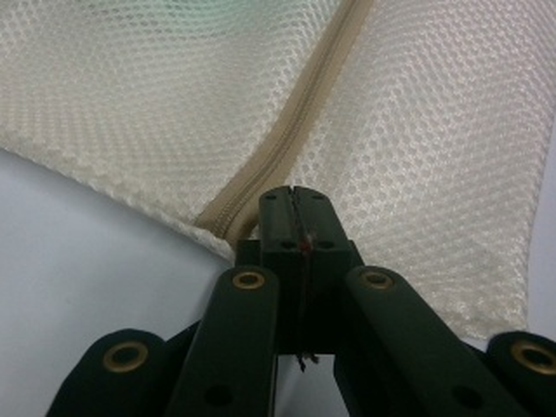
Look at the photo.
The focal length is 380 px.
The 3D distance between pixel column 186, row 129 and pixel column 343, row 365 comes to 9.5 cm.
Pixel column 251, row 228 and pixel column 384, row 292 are 4.0 cm apart.
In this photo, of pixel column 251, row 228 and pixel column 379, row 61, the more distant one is pixel column 379, row 61.
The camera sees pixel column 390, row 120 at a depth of 12.8 cm.
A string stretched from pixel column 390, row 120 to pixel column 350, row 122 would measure 1.3 cm.
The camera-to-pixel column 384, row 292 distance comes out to 6.8 cm.
